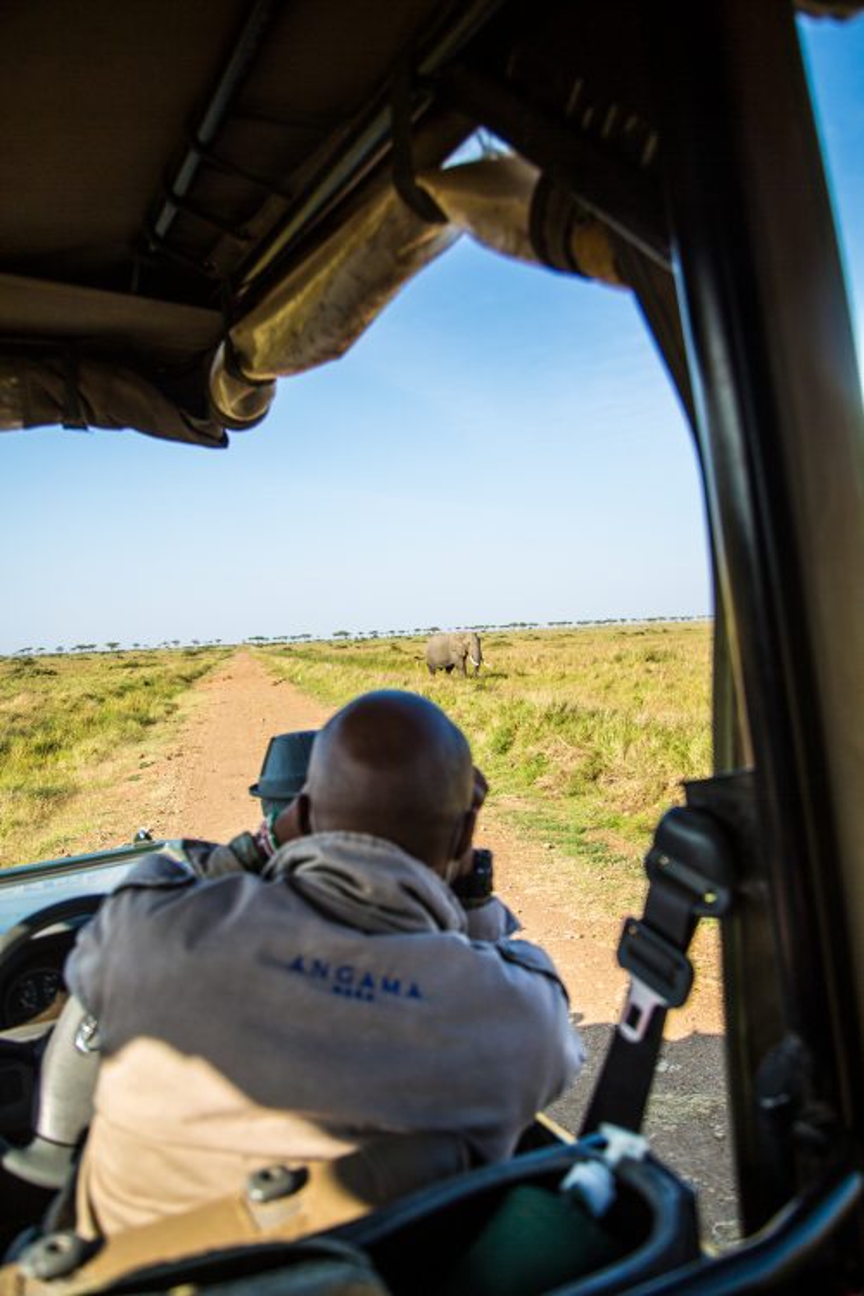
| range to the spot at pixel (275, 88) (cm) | 106 |
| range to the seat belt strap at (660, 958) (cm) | 92 |
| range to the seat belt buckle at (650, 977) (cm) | 93 |
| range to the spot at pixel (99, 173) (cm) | 118 |
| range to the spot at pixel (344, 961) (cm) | 84 |
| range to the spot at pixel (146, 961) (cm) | 87 |
